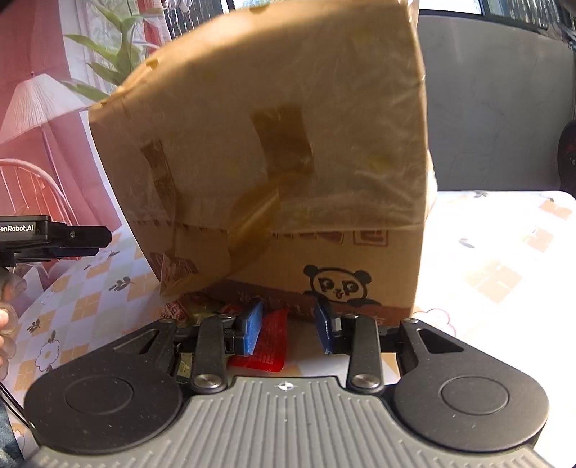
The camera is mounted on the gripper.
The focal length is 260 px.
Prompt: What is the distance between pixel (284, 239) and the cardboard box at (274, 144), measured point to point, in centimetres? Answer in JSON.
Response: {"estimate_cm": 6.4}

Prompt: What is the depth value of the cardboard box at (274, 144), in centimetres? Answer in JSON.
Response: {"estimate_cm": 13.6}

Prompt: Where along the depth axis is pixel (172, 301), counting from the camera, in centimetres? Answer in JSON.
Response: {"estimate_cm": 28.1}

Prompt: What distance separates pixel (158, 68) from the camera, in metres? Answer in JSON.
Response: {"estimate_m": 0.132}

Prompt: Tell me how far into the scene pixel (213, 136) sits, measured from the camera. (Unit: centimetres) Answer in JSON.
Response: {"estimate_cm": 14.8}

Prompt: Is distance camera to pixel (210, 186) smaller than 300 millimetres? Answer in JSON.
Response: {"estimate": true}

